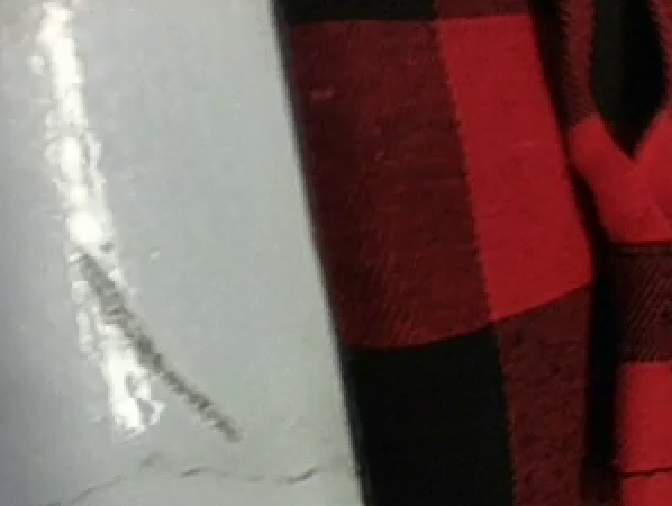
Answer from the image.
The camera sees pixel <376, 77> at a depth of 8.9 cm.
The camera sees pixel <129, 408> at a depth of 8.5 cm.
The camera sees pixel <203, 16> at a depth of 8.7 cm.
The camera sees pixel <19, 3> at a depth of 7.7 cm.
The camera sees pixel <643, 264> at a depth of 10.0 cm.
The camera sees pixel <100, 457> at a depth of 8.3 cm.
